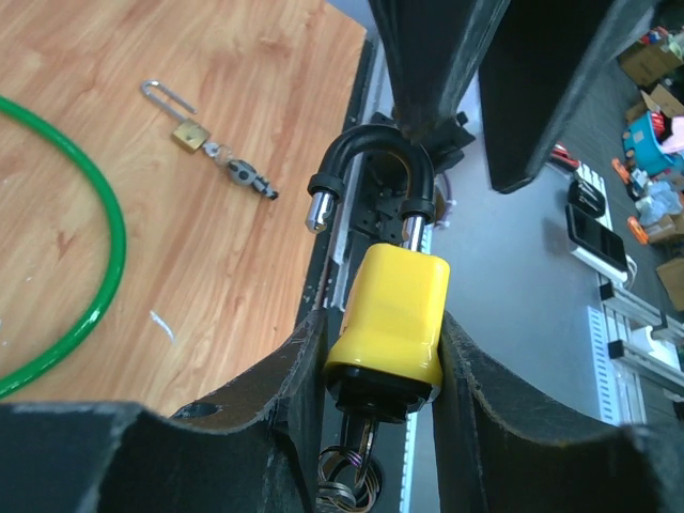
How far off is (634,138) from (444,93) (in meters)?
4.091

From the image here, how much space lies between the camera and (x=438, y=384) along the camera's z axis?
10.6 cm

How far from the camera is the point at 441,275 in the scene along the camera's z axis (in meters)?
0.116

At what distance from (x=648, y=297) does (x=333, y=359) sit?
316.8 centimetres

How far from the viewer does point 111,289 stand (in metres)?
0.378

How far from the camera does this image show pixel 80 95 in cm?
44.0

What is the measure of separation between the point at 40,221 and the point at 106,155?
84mm

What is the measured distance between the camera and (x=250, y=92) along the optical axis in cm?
54.6

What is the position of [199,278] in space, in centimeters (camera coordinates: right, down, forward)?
(-12.6, 2.0, 42.6)

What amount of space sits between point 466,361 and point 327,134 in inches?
20.48

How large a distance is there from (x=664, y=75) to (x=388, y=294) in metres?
5.186

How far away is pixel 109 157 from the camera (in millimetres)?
430

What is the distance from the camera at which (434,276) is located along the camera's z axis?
0.115 m

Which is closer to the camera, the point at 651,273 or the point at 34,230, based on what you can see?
the point at 34,230

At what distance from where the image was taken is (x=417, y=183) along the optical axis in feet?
0.436

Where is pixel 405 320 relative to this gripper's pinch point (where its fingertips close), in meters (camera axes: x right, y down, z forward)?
(0.003, -0.004, -0.039)

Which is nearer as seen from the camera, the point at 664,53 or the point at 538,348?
the point at 538,348

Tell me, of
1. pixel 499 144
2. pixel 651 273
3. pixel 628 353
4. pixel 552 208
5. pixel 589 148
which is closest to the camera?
pixel 499 144

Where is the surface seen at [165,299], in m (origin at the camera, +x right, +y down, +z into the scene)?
(-0.148, 0.037, 0.403)

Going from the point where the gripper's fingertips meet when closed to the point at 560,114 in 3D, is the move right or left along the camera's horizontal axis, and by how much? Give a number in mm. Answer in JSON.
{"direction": "right", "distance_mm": 46}

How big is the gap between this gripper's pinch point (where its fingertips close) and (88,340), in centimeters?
29.8

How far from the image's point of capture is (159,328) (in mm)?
392

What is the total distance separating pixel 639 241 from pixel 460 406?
3.439m

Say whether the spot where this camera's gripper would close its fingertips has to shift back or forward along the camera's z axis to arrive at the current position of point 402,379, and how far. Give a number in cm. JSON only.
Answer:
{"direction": "back", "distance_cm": 4.5}

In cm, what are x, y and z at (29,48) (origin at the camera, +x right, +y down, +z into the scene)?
(-27.5, -18.4, 43.4)

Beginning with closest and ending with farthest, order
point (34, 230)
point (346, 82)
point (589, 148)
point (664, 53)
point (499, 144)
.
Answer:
1. point (499, 144)
2. point (34, 230)
3. point (346, 82)
4. point (589, 148)
5. point (664, 53)
